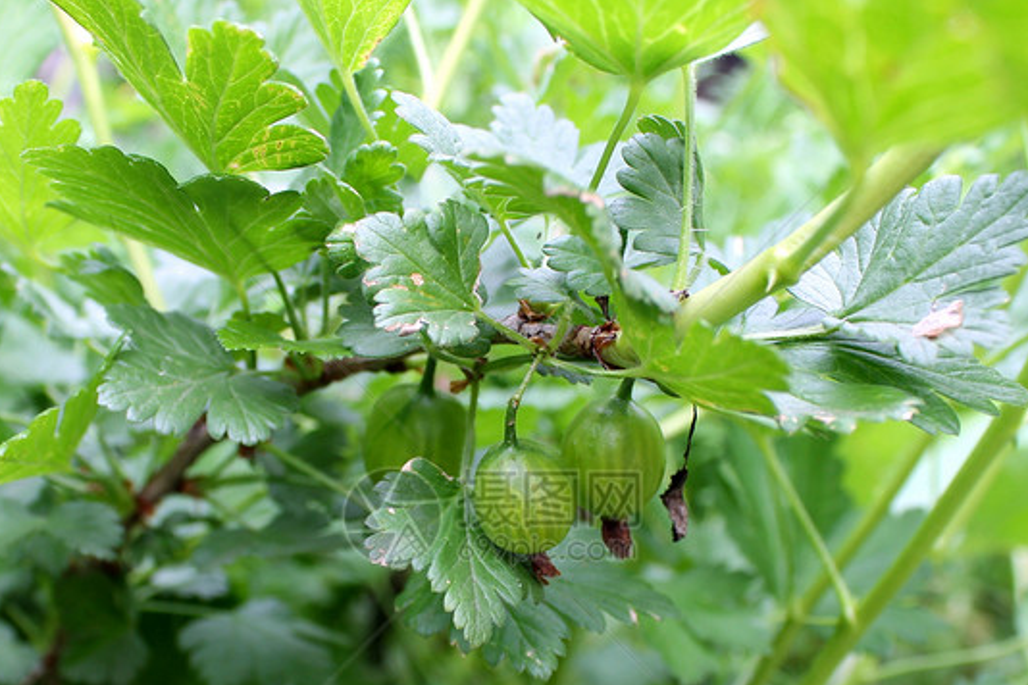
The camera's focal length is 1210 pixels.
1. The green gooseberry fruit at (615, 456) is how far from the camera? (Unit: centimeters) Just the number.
15.0
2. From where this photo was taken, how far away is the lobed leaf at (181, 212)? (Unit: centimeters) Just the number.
15.5
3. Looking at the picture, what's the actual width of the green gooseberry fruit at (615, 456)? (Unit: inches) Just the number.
0.5
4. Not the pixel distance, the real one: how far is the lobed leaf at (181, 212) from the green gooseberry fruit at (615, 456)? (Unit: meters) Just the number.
0.064
